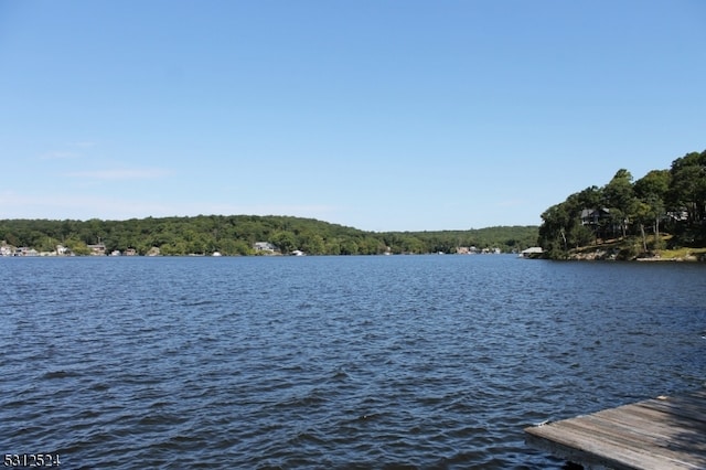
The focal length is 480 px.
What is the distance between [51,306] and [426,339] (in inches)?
1430

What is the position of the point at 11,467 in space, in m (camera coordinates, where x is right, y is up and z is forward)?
(-8.62, -5.86, 12.06)

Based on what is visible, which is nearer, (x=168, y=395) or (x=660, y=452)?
(x=660, y=452)

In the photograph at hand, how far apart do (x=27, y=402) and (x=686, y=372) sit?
26.1 m

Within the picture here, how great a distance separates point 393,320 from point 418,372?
50.0 ft

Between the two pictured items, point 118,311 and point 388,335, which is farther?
point 118,311

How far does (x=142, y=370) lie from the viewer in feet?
70.5

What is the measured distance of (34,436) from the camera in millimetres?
14023

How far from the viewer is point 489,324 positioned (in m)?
33.8

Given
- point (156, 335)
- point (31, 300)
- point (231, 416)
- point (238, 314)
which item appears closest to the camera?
point (231, 416)

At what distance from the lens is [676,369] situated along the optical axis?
2094 cm

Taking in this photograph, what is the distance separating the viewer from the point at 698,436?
1042 centimetres

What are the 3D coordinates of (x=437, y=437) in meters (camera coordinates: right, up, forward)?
(2.46, -5.91, 13.95)

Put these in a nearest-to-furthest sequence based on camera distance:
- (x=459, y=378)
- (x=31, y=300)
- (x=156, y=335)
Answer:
(x=459, y=378) < (x=156, y=335) < (x=31, y=300)

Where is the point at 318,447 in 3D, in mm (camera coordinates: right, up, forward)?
(-975, -5959, 13406)

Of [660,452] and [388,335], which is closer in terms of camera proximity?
[660,452]

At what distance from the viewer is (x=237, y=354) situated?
2445 centimetres

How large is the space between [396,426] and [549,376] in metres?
8.69

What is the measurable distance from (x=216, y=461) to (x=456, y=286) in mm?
61255

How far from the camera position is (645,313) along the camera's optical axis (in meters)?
37.8

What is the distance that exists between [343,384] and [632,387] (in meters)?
11.2

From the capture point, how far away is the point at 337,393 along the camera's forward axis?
18.1 meters

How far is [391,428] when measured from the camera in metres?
14.6
